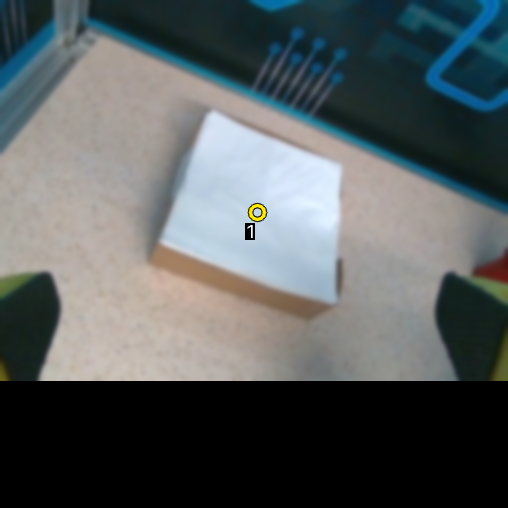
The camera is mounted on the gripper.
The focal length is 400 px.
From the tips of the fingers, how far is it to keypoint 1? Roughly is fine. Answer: 0.37 m
